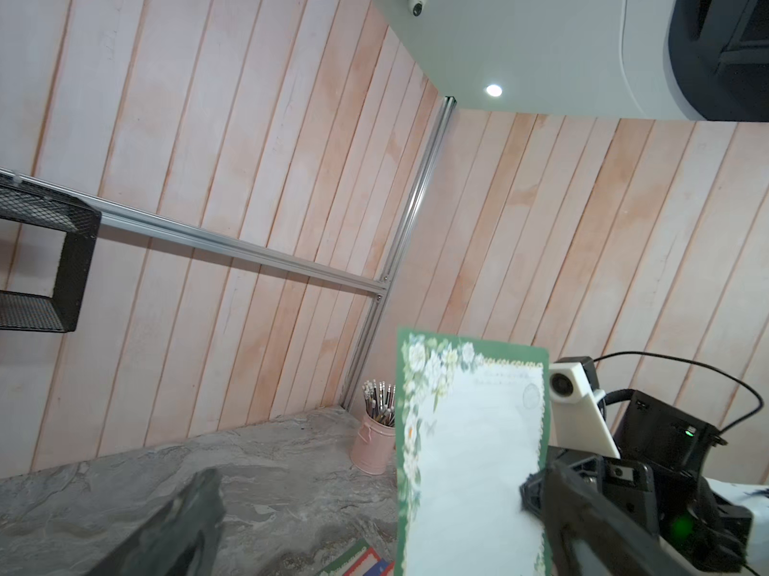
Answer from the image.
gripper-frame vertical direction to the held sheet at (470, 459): down
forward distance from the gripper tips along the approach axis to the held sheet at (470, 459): 3 inches
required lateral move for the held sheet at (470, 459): right
